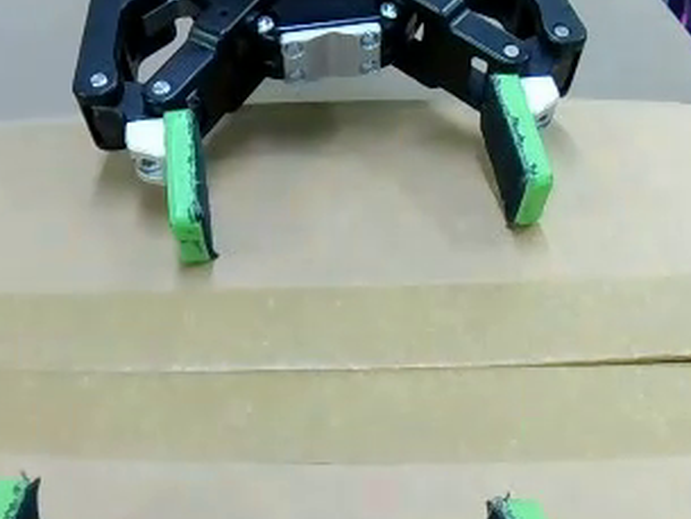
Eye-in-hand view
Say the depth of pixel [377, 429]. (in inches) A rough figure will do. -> 7
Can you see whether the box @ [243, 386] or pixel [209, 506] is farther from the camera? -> box @ [243, 386]
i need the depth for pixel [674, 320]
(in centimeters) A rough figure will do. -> 20
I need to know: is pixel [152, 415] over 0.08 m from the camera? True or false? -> True
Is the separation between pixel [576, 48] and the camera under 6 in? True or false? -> False
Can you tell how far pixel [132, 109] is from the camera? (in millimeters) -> 220
